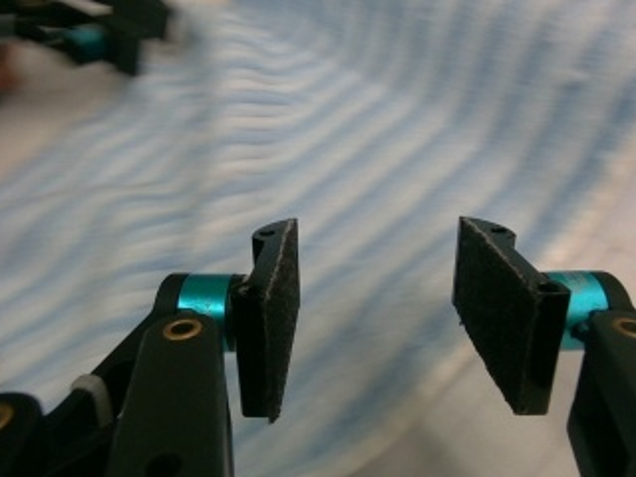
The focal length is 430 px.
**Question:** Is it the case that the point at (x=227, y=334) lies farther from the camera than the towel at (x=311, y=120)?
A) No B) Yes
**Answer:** A

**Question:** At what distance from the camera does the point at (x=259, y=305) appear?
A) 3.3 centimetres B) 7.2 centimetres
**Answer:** B

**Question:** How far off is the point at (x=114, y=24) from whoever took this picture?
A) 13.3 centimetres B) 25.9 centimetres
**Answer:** B

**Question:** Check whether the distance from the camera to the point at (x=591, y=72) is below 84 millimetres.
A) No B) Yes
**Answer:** A

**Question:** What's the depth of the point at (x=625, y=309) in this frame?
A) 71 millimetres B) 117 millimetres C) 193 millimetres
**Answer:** A

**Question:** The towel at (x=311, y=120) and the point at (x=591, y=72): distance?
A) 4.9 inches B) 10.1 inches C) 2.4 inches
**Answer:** A

